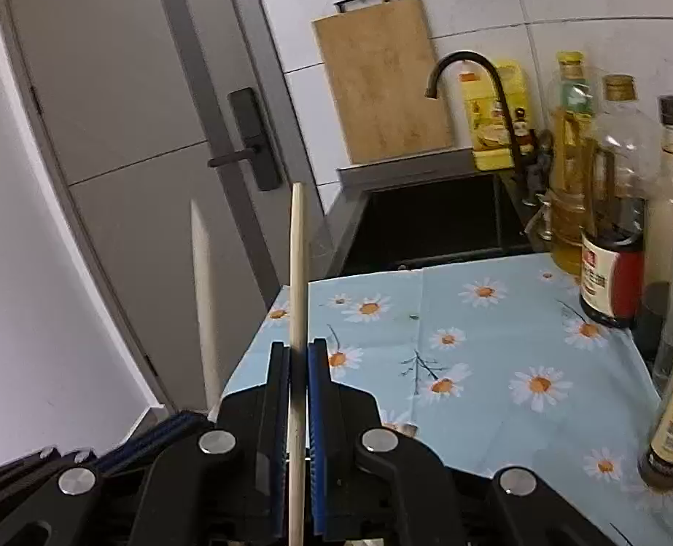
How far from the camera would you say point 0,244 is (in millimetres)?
1142

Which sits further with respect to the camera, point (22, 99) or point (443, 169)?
point (22, 99)

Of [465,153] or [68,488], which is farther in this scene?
[465,153]

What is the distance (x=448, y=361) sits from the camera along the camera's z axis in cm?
46.3

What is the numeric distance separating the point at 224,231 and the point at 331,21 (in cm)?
67.2

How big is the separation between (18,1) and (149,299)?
45.81 inches

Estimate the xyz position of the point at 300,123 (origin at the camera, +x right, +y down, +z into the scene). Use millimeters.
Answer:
(-85, -372, 1069)

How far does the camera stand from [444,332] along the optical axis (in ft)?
1.672

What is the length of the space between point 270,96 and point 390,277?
0.641 metres

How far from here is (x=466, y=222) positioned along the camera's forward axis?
1.002 meters

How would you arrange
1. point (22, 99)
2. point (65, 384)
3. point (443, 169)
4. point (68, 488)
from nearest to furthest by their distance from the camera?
1. point (68, 488)
2. point (443, 169)
3. point (22, 99)
4. point (65, 384)

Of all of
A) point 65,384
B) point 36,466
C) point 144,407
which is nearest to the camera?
point 36,466

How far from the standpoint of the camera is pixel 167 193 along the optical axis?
1.257 meters

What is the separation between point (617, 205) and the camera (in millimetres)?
381

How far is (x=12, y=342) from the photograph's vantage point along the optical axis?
1.161 meters

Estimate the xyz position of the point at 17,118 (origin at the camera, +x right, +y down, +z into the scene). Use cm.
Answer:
(-108.9, -52.2, 118.1)

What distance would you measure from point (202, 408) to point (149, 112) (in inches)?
46.42

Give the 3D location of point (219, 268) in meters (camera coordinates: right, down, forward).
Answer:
(-0.360, -0.013, 1.357)

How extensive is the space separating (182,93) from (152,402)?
4.285 feet

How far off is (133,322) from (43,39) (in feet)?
3.518

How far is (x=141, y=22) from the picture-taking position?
99.6cm

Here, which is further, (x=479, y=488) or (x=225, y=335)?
(x=225, y=335)

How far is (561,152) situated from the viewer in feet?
1.526
